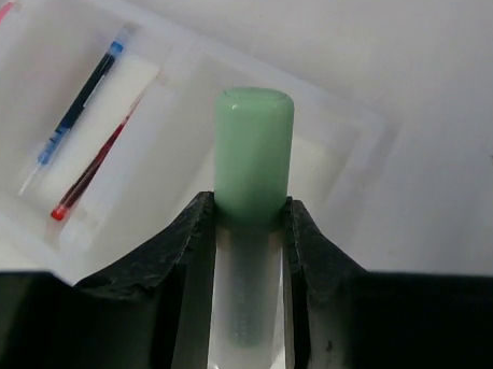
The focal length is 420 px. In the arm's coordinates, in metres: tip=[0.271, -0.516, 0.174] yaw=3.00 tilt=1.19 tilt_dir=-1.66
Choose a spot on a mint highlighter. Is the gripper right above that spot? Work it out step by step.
Mint highlighter: pixel (253, 153)
Spot straight below the gripper: (250, 208)
Gap right in the image ~ 0.004 m
Gap up in the image ~ 0.012 m
Image right, in the arm's axes = (cos(yaw), sin(yaw)) = (cos(3.00), sin(3.00)) = (-0.990, 0.141)
Image up, in the arm's axes = (-sin(yaw), cos(yaw)) = (-0.141, -0.990)
Move = gap right * image right + gap up * image up = 0.004 * (-0.990, 0.141) + 0.012 * (-0.141, -0.990) = (-0.006, -0.011) m
New position = tip + move = (0.271, -0.516) + (-0.006, -0.011) = (0.265, -0.527) m
Distance to move = sqrt((-0.006)**2 + (-0.011)**2) = 0.013 m
Lined up (within 0.02 m)? 0.013 < 0.02, so yes
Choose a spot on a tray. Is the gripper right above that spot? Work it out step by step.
Tray: pixel (376, 129)
Spot straight below the gripper: (250, 208)
Gap right in the image ~ 0.053 m
Gap up in the image ~ 0.053 m
Image right, in the arm's axes = (cos(yaw), sin(yaw)) = (cos(3.00), sin(3.00)) = (-0.990, 0.141)
Image up, in the arm's axes = (-sin(yaw), cos(yaw)) = (-0.141, -0.990)
Move = gap right * image right + gap up * image up = 0.053 * (-0.990, 0.141) + 0.053 * (-0.141, -0.990) = (-0.060, -0.045) m
New position = tip + move = (0.271, -0.516) + (-0.060, -0.045) = (0.211, -0.561) m
Distance to move = sqrt((-0.060)**2 + (-0.045)**2) = 0.075 m
Lined up (within 0.02 m)? 0.075 >= 0.02, so no
